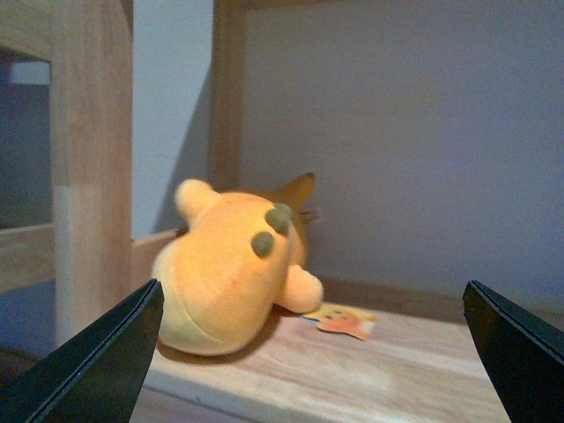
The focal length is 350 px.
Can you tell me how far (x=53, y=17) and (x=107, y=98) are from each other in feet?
0.201

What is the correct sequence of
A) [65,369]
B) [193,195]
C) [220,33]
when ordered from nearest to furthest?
[65,369] → [193,195] → [220,33]

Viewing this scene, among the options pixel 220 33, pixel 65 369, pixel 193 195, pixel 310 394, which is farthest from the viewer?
pixel 220 33

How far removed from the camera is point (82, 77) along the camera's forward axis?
26.1 centimetres

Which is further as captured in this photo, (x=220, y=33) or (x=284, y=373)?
(x=220, y=33)

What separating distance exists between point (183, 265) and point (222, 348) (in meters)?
0.068

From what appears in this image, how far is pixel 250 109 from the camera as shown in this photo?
522 millimetres

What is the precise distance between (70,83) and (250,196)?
0.167 meters

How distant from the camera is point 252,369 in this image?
0.883 ft

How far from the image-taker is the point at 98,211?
28.7 cm

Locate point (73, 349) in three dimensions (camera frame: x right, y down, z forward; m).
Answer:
(-0.043, 0.028, 0.072)

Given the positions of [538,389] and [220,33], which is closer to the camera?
[538,389]

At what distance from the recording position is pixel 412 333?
1.122 feet

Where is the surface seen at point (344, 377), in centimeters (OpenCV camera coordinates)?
(4.7, 12.4, 26.6)

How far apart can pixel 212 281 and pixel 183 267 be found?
26 millimetres

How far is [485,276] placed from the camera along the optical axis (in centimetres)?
45.9

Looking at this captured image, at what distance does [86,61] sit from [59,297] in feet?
0.608

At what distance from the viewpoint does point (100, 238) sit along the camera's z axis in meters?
0.292

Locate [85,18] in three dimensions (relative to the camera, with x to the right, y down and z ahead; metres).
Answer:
(-0.146, -0.147, 0.258)

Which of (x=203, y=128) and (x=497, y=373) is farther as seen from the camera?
(x=203, y=128)

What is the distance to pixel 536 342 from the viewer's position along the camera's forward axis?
0.075 metres

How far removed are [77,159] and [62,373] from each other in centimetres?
24.2

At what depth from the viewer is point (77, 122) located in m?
0.262
